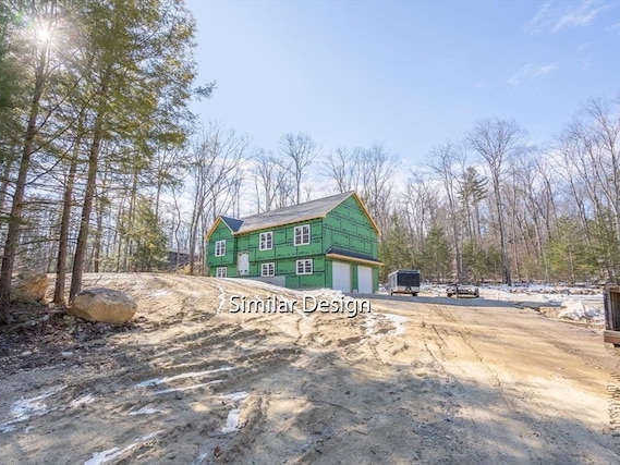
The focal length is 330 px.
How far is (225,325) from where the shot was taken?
7448 millimetres

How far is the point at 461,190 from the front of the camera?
37.0 meters

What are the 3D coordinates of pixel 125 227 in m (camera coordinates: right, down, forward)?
(-4.71, -0.13, 8.30)

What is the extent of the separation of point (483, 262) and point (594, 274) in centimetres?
858

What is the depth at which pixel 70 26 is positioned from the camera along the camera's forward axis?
22.0 ft

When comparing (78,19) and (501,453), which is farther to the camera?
(78,19)

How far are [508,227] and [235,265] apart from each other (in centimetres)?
3472

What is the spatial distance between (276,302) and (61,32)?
342 inches

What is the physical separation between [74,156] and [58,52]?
209 cm

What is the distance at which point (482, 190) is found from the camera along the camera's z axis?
3730cm

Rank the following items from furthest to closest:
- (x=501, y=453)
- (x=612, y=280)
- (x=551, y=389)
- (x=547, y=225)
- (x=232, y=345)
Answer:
(x=547, y=225)
(x=612, y=280)
(x=232, y=345)
(x=551, y=389)
(x=501, y=453)

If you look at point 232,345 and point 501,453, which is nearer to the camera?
point 501,453

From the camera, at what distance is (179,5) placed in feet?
27.4

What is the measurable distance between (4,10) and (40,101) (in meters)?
1.65

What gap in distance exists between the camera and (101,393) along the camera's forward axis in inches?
144

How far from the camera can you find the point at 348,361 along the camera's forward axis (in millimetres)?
5460

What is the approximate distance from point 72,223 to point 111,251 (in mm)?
16638

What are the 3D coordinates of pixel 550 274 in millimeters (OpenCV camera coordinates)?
(23347, 4154, 33215)

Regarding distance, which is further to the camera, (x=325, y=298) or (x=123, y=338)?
(x=325, y=298)

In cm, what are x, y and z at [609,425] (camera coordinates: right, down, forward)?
(288, 186, 331)

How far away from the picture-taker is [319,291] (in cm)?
1498

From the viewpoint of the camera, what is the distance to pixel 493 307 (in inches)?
600

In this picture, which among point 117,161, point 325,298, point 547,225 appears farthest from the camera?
point 547,225
